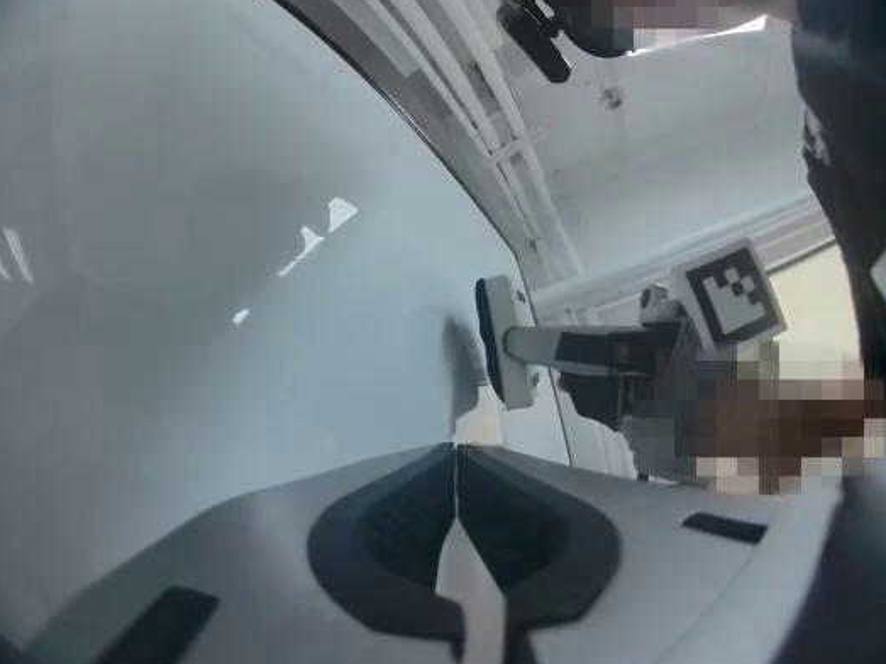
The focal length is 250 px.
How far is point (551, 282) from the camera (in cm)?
225.0
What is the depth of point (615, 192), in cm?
216.5
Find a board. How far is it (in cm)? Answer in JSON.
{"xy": [221, 276], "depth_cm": 8.0}
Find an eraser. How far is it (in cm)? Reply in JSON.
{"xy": [495, 341], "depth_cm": 20.2}
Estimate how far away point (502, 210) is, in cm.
259.2
